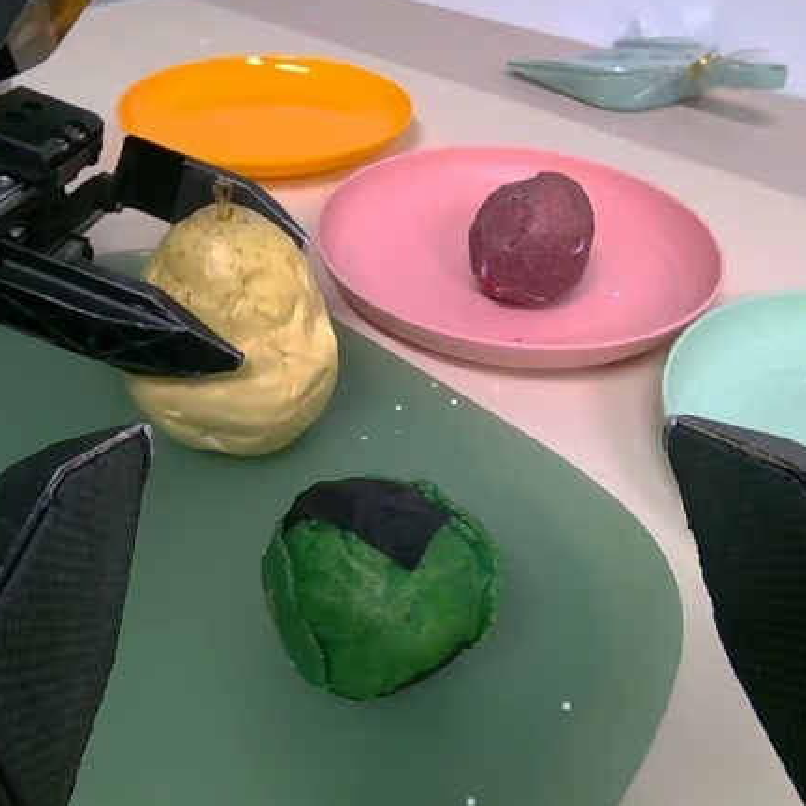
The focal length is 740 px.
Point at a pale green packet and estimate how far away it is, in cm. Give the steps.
Pixel: (647, 70)
Edges: (511, 73), (786, 73)
Size in the image = 786 - 511 = 275 px
Real size ≈ 19.9 cm
Distance from the camera = focal length * real size / size in the image = 740 * 19.9 / 275 = 53.5 cm
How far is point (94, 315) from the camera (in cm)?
20.7
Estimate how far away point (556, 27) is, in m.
0.689
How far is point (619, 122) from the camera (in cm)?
51.9
